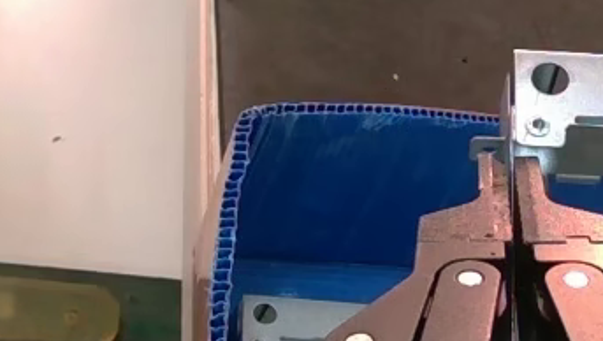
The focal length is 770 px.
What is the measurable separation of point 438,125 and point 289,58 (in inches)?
6.49

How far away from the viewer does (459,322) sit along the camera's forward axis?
10.2 cm

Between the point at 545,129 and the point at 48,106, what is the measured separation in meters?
0.538

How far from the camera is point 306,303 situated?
28.8 cm

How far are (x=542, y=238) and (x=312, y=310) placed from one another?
0.565ft

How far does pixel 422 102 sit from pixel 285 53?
0.083m

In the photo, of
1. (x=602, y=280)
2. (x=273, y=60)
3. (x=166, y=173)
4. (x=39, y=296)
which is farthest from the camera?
(x=166, y=173)

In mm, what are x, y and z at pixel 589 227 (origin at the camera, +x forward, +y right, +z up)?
(124, 49, -10)

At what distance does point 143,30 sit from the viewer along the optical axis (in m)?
0.729

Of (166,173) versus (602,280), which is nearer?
(602,280)

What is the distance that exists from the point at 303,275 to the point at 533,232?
0.198 meters

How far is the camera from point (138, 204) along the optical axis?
24.06 inches

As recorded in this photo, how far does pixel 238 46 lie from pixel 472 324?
328mm

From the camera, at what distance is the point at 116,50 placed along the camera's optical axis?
0.703 m

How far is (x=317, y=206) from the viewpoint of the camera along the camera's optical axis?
0.981 feet

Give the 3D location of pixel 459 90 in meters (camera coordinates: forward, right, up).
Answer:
(0.466, 0.098, 0.050)

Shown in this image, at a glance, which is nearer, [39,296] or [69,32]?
[39,296]

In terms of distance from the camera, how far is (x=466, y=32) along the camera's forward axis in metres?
0.508

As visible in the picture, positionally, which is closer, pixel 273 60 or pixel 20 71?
pixel 273 60

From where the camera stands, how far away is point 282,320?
0.281 meters

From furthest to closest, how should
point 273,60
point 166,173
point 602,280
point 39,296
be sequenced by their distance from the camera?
1. point 166,173
2. point 39,296
3. point 273,60
4. point 602,280

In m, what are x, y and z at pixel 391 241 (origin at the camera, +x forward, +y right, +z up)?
(0.321, 0.038, -0.030)

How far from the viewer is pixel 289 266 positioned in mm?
320
